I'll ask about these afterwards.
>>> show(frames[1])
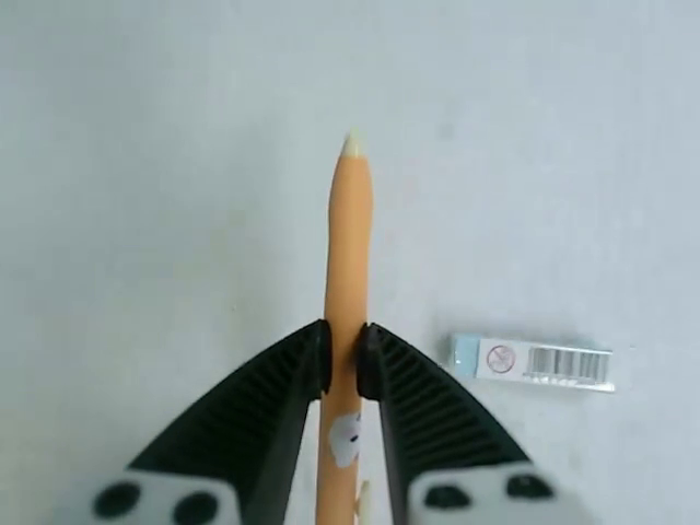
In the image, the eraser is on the right.
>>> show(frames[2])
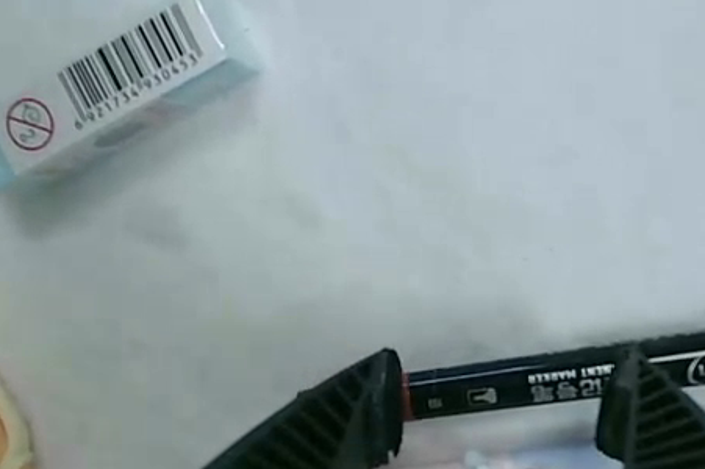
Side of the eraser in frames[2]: left.
